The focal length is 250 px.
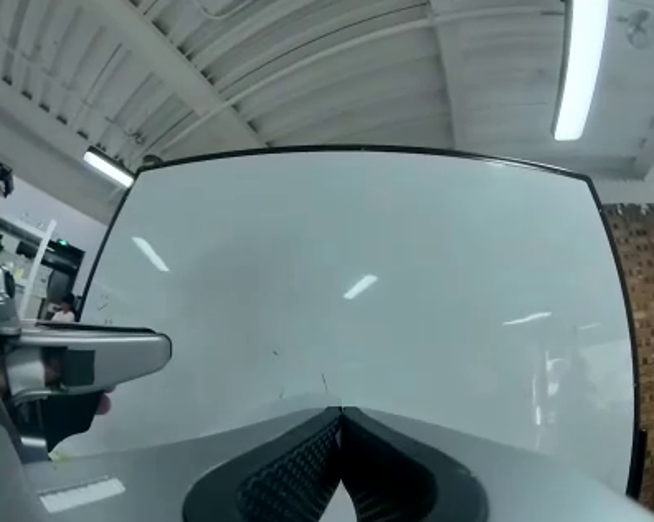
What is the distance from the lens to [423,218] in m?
0.417

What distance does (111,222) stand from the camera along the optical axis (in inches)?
21.82

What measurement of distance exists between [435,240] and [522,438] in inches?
13.39

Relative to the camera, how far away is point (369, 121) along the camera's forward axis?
1.653 metres

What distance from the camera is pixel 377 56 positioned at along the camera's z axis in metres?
1.240

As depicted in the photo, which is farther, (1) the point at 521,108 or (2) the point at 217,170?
(1) the point at 521,108

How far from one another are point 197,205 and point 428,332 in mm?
514

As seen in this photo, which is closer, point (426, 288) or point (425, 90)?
point (426, 288)

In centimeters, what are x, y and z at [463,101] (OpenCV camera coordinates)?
(79.6, -97.8, 126.8)

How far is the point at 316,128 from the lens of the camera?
1777 millimetres

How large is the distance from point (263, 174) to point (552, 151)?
206.4 centimetres

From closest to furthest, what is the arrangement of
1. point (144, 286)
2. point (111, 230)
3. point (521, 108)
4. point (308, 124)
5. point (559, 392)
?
1. point (559, 392)
2. point (144, 286)
3. point (111, 230)
4. point (521, 108)
5. point (308, 124)

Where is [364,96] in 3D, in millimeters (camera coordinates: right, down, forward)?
(230, -1081, 1495)

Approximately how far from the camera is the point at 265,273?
41.4 centimetres

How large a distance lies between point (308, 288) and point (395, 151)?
1.109 ft

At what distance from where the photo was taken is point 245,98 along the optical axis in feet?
5.276

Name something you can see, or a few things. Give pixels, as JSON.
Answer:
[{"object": "tube light", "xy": [578, 18]}]

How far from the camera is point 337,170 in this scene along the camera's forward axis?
0.489m
